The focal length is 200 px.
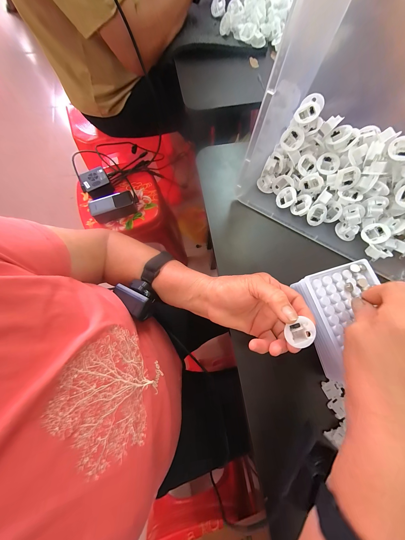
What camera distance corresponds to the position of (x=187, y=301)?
0.28 metres

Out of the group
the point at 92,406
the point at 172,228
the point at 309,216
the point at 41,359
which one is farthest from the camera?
the point at 172,228

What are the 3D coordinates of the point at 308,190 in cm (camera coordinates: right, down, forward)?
(16.9, -12.7, 32.2)

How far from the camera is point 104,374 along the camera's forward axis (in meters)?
0.22

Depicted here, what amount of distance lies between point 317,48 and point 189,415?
0.65 metres

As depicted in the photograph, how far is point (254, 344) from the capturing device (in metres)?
0.23

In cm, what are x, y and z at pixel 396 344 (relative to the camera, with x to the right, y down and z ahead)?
(14.8, 5.7, 15.3)

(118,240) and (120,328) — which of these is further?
(118,240)

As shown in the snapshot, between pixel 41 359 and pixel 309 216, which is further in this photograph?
pixel 309 216

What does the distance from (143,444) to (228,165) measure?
16.60 inches

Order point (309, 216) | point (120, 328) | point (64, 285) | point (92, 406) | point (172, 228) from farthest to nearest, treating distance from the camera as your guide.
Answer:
1. point (172, 228)
2. point (309, 216)
3. point (120, 328)
4. point (64, 285)
5. point (92, 406)

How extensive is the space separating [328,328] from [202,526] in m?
0.60

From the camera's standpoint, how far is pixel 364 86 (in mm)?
271

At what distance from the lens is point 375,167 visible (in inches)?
11.08

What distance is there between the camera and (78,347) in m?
0.20

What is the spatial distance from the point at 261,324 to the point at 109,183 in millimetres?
649

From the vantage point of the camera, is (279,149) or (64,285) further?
(279,149)

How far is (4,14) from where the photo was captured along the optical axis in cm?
158.0

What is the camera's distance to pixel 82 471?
170mm

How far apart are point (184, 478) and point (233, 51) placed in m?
0.92

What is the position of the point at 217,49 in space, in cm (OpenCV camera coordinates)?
(3.4, -50.2, 45.9)

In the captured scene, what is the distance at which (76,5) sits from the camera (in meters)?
0.44

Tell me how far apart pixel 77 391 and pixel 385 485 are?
25.5cm
